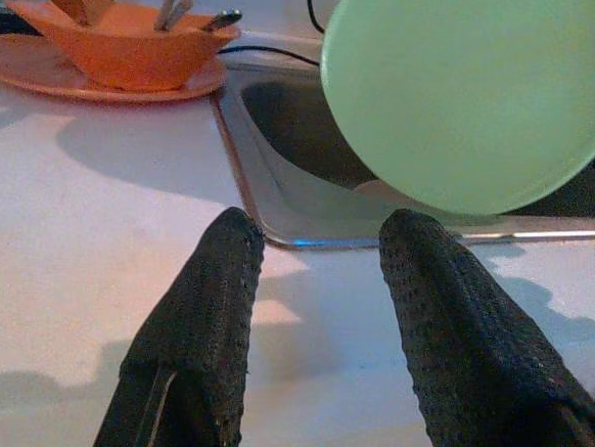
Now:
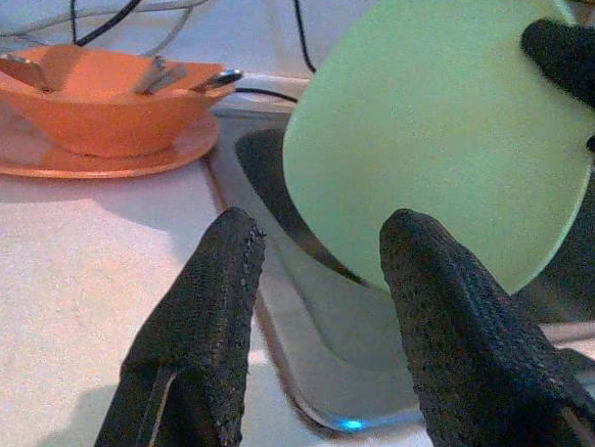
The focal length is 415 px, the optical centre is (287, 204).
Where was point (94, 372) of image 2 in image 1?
[119, 213]
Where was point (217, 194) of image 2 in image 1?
[221, 122]
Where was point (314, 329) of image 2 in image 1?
[285, 204]
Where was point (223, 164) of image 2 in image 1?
[229, 102]
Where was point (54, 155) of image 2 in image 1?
[88, 85]
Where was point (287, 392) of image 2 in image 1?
hidden
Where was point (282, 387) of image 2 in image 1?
hidden
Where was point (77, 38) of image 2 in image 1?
out of view
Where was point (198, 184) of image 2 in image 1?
[206, 114]
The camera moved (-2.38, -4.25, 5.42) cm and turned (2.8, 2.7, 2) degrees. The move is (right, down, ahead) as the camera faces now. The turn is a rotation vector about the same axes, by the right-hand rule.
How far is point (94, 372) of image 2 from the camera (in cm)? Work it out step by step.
Match in image 1: (119, 213)
Lens distortion: small
With the camera's turn undone = (119, 213) rotated by (-2.8, -2.7, -2) degrees = (96, 240)
Shift in y = 240 - 372 = -132 px
Pixels from centre = 240 - 204 = 36 px
Depth = (focal length * move down - pixels from centre * move ahead) / shift = (415 * (-4.25) - 36 * 5.42) / (-132) = (-1763.75 - 195.12) / (-132) = -1958.87 / (-132) = 14.8 cm
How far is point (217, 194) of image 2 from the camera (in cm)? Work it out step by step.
Match in image 1: (221, 122)
Lens distortion: small
With the camera's turn undone = (221, 122) rotated by (-2.8, -2.7, -2) degrees = (199, 145)
Shift in y = 145 - 194 = -49 px
Pixels from centre = 145 - 204 = -59 px
Depth = (focal length * move down - pixels from centre * move ahead) / shift = (415 * (-4.25) - (-59) * 5.42) / (-49) = (-1763.75 - (-319.78)) / (-49) = -1443.97 / (-49) = 29.5 cm
